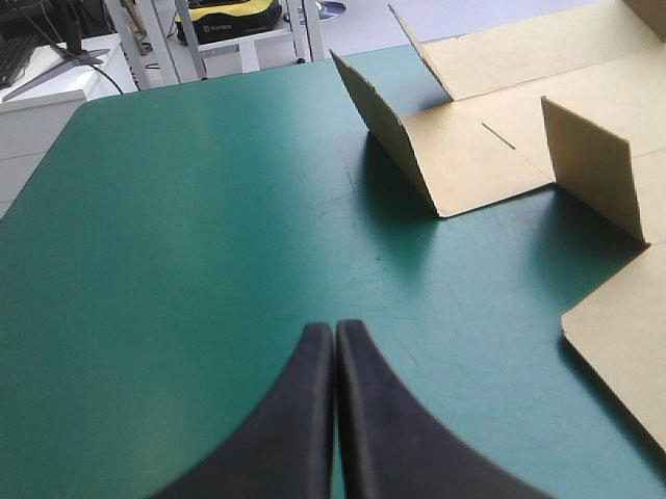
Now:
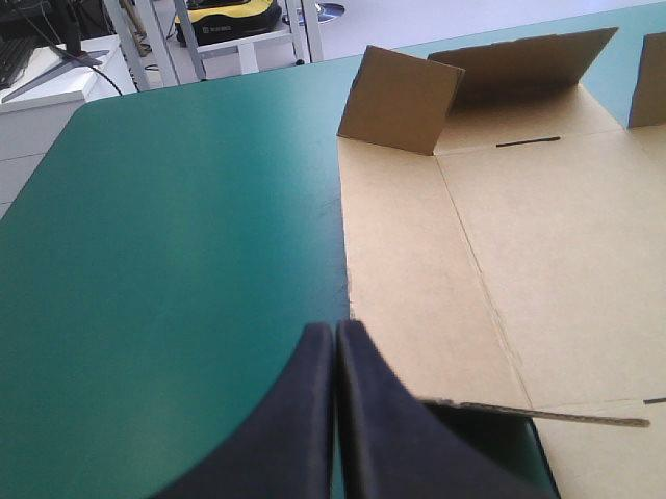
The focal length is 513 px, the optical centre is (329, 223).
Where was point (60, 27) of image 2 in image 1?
[61, 26]
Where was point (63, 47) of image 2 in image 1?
[64, 46]
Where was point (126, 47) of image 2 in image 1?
[126, 46]
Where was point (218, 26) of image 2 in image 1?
[218, 25]
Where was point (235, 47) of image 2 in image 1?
[236, 45]
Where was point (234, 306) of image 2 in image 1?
[236, 305]
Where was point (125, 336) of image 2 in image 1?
[126, 335]
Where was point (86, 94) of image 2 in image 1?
[87, 93]
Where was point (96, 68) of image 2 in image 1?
[96, 66]
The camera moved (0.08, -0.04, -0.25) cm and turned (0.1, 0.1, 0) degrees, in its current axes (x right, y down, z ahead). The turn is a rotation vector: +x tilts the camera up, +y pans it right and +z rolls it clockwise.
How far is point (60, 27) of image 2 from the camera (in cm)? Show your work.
Same point in image 1: (61, 26)
Lens distortion: small
Corrected for the turn = (61, 26) rotated by (-0.1, -0.1, 0) degrees = (60, 27)
Disparity in x = 60 - 60 = 0 px, too small to triangulate
Depth by eye ~ 141.6 cm
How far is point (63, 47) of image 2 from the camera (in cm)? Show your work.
Same point in image 1: (64, 46)
Lens distortion: small
Corrected for the turn = (64, 46) rotated by (-0.1, -0.1, 0) degrees = (63, 47)
Disparity in x = 63 - 63 = 0 px, too small to triangulate
Depth by eye ~ 142.9 cm
